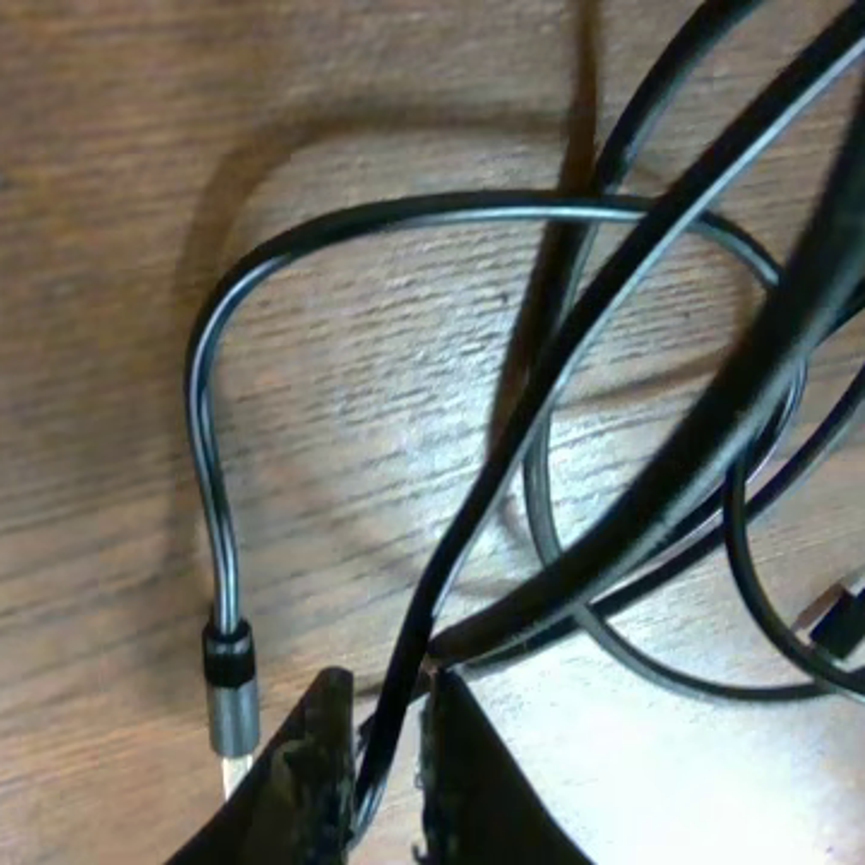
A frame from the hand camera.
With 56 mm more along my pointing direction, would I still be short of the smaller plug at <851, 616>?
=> yes
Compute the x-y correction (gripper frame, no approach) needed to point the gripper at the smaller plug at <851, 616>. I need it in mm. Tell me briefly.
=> Move 116 mm to the right and 59 mm down.
